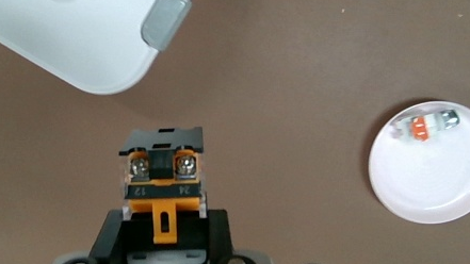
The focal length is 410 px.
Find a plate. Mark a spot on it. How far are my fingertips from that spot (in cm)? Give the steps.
Where the fingertips would meet: pixel (167, 231), depth: about 16.4 cm
Plate: pixel (434, 180), depth: about 60.9 cm
Ahead = object depth - fingertip depth = 60.9 - 16.4 = 44.5 cm
Right of the fingertips: about 36.8 cm
Down from the fingertips: about 8.8 cm
Straight-line distance = sqrt(ahead^2 + right^2 + down^2) = sqrt(44.5^2 + 36.8^2 + 8.8^2) = 58.4 cm
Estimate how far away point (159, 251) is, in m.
0.139
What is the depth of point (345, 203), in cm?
62.7
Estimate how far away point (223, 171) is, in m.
0.631
